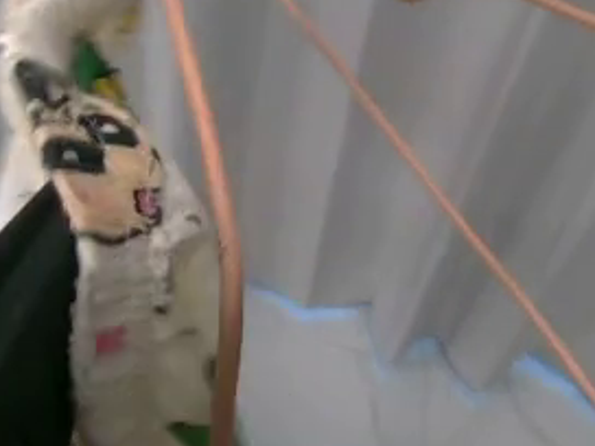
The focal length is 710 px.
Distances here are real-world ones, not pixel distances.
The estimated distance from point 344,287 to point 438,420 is 28cm.
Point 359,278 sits 126cm from the camera.
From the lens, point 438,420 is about 120cm away.
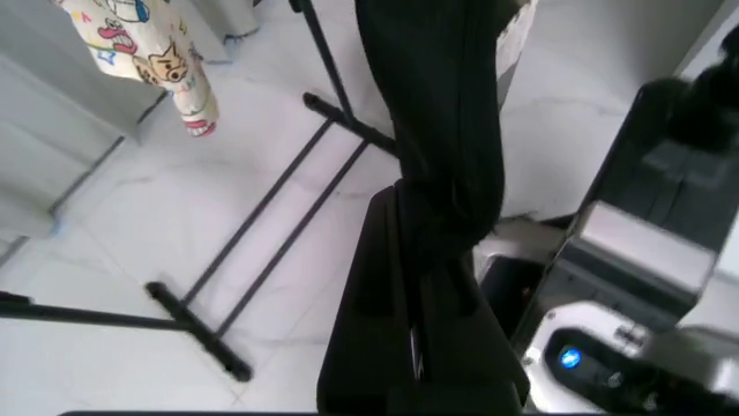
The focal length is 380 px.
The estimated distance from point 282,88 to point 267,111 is 9cm.
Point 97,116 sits 107cm from the camera.
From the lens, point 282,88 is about 121cm away.
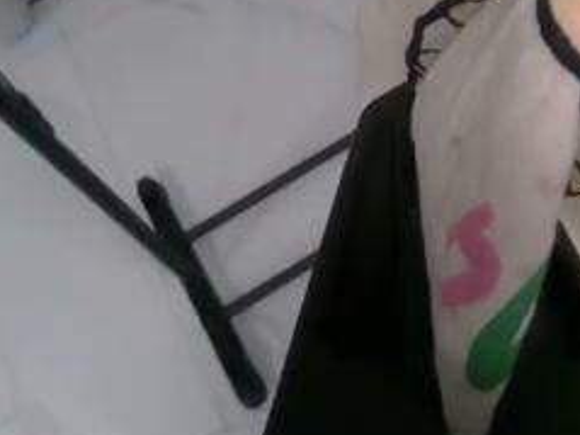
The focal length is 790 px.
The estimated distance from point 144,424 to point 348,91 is 58cm.
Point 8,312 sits 126cm from the camera.
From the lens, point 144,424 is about 115cm away.
